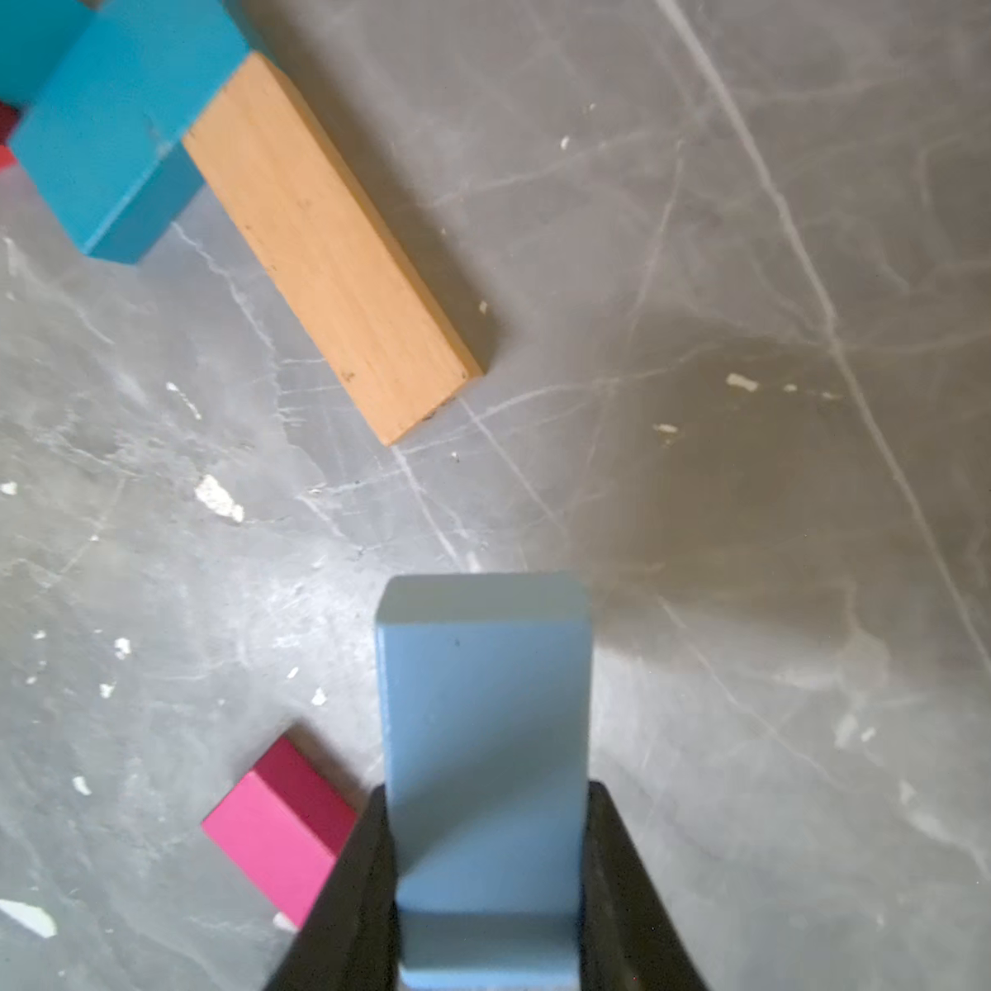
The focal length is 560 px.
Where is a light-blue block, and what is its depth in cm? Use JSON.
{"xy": [485, 642], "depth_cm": 7.5}
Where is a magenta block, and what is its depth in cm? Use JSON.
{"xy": [281, 823], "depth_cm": 15.3}
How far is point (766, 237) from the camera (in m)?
0.113
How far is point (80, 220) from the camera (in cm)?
13.1
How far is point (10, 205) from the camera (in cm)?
15.1
